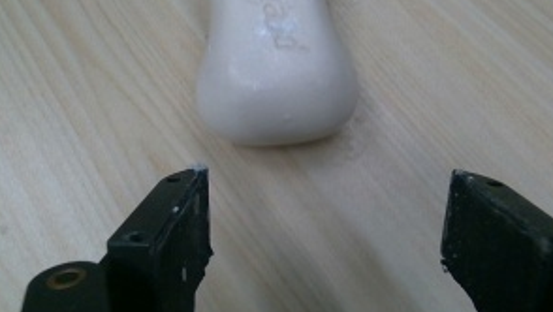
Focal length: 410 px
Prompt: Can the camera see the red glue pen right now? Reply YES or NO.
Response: NO

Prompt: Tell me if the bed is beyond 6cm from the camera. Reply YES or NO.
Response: no bed in this image

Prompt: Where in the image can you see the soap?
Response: column 275, row 61

